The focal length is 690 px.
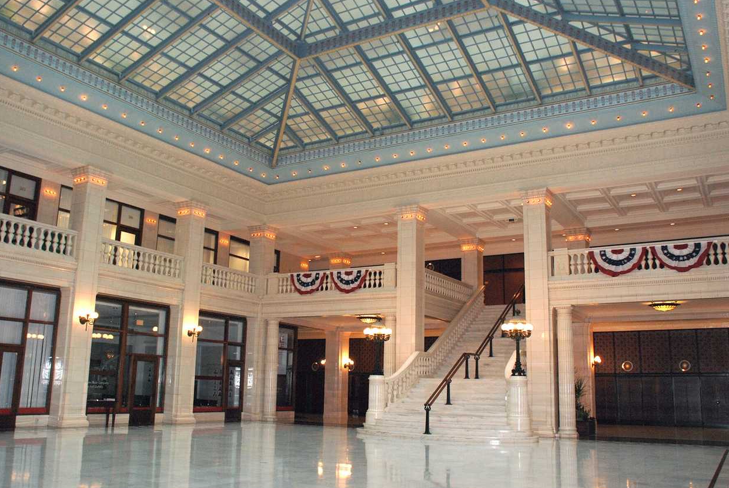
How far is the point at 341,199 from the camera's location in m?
24.0

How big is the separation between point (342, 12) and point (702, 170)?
10.6 meters

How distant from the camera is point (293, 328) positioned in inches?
1088

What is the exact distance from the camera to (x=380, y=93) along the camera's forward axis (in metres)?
21.4

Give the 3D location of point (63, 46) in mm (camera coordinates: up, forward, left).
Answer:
(5167, 17938, 7855)

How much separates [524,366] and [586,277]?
10.1ft

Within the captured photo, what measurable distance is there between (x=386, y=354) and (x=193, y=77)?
1027 cm

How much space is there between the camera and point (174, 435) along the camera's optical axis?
16238 millimetres

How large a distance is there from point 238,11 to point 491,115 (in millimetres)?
8027

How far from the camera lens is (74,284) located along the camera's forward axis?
18450mm

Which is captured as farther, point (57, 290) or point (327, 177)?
point (327, 177)

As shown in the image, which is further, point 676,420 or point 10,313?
point 676,420

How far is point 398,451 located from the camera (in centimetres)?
1331

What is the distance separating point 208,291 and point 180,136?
519 centimetres

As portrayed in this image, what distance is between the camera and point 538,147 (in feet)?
66.5

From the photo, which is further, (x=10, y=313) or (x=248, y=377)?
(x=248, y=377)

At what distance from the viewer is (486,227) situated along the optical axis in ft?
85.4

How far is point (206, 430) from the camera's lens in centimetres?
1853

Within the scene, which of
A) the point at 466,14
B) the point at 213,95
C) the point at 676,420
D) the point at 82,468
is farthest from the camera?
the point at 676,420

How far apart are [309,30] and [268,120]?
14.6 feet

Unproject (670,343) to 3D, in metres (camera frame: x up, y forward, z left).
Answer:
(-3.71, 26.12, -11.39)

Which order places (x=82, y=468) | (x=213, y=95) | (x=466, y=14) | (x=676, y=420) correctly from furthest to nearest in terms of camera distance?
(x=676, y=420), (x=213, y=95), (x=466, y=14), (x=82, y=468)

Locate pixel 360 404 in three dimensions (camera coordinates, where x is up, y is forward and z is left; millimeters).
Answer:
(-7308, 31666, 205)
